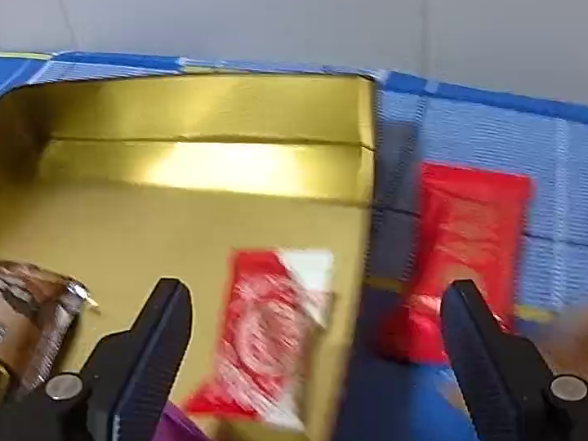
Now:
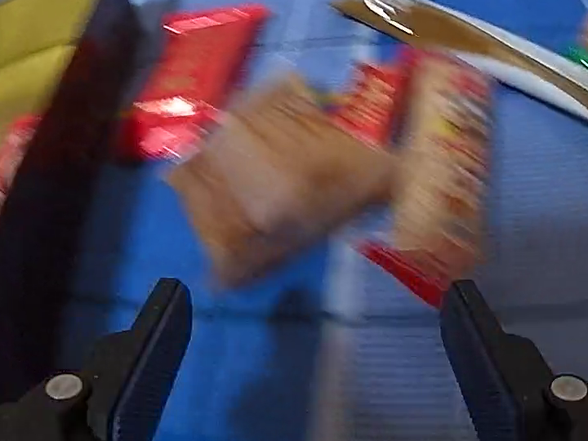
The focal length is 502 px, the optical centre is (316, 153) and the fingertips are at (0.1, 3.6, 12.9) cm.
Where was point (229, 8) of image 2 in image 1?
[494, 171]
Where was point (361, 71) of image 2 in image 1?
out of view
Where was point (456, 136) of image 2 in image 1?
out of view
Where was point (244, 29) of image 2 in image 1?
[517, 210]
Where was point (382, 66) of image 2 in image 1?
out of view
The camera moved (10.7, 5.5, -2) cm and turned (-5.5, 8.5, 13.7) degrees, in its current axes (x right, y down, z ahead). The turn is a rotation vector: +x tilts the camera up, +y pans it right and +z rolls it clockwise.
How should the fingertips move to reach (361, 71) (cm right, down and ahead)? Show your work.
Same point in image 1: out of view, so can't triangulate
Estimated depth ≈ 21.4 cm
Right of the camera = (x - centre x) × depth / focal length = (361 - 316) × 21.4 / 502 = 1.9 cm
Down from the camera = (y - centre y) × depth / focal length = (71 - 153) × 21.4 / 502 = -3.5 cm
From the fingertips = (right, down, depth) - fingertips = (1.9, -3.5, 21.4) - (0.1, 3.6, 12.9) = (1.8, -7.1, 8.5) cm
Between the fingers? no
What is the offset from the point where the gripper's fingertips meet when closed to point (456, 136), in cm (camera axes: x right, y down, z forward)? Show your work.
Same point in image 1: out of view, so can't triangulate
Estimated depth ≈ 16.5 cm
Right of the camera = (x - centre x) × depth / focal length = (456 - 316) × 16.5 / 502 = 4.6 cm
Down from the camera = (y - centre y) × depth / focal length = (136 - 153) × 16.5 / 502 = -0.6 cm
From the fingertips = (right, down, depth) - fingertips = (4.6, -0.6, 16.5) - (0.1, 3.6, 12.9) = (4.5, -4.2, 3.6) cm
Between the fingers? no
